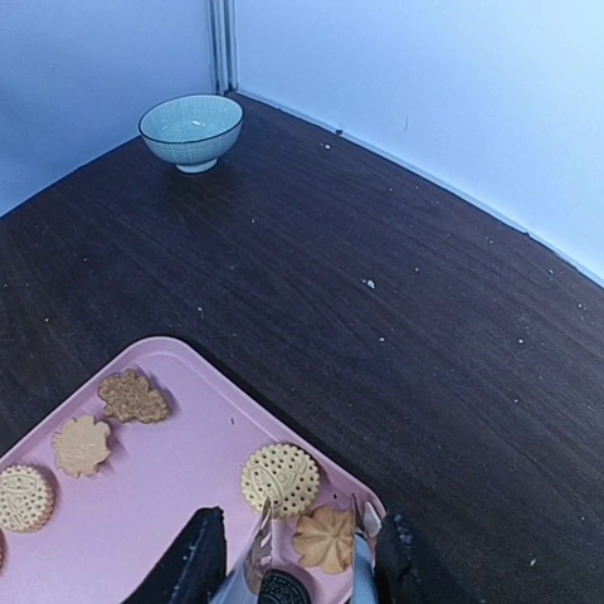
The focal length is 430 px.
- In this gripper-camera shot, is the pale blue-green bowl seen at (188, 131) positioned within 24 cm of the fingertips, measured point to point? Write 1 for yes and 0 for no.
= 0
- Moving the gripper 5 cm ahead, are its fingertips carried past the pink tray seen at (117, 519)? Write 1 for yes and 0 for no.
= 0
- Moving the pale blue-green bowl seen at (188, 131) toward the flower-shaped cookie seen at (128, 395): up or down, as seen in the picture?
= down
